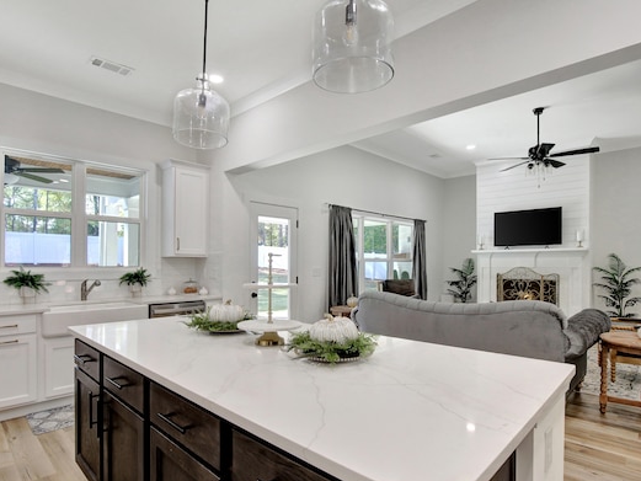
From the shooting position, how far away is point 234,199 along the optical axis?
15.6ft

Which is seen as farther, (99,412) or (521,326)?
(521,326)

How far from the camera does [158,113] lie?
15.3ft

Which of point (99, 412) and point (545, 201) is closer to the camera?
point (99, 412)

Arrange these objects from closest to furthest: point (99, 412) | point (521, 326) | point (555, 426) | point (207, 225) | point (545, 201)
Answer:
1. point (555, 426)
2. point (99, 412)
3. point (521, 326)
4. point (207, 225)
5. point (545, 201)

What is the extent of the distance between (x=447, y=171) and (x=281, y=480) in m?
8.40

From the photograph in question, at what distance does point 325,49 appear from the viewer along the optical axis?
1.75 metres

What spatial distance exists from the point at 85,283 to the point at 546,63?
438 cm

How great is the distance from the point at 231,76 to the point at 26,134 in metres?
2.08

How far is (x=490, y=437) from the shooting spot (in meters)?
0.91

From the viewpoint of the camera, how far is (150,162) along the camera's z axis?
15.3ft

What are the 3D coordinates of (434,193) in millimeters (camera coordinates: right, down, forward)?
(2483, -1018, 8718)

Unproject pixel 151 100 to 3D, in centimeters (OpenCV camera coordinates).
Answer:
(-187, -155, 433)

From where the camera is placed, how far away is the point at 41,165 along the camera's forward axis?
3938 millimetres

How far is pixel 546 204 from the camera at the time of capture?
701cm

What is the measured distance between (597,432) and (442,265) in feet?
19.3

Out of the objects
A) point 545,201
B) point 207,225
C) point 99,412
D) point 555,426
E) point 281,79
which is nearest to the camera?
point 555,426

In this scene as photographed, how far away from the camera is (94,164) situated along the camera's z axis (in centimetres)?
424

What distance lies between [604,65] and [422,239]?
5.96m

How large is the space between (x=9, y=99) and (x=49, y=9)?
54.9 inches

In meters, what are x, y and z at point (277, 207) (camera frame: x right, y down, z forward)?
(-0.59, -0.45, 5.35)

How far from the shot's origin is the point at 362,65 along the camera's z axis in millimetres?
2040

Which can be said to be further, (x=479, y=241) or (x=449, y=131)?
(x=479, y=241)
